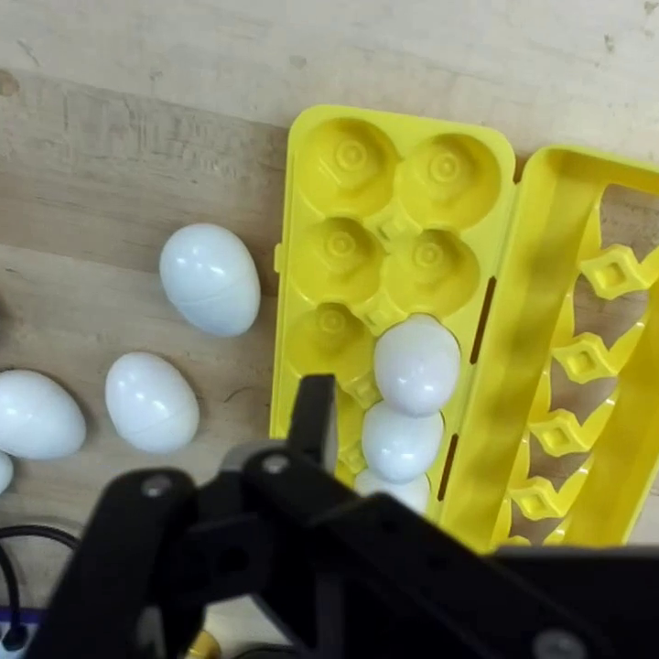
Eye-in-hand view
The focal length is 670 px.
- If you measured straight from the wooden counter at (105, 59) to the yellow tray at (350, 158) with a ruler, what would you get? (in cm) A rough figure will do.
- 12 centimeters.
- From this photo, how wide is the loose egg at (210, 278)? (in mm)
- 44 millimeters.
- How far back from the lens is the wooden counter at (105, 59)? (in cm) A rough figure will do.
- 31 centimeters.
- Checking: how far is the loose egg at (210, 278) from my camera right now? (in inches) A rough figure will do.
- 13 inches.
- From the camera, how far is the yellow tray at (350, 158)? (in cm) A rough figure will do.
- 32 centimeters.
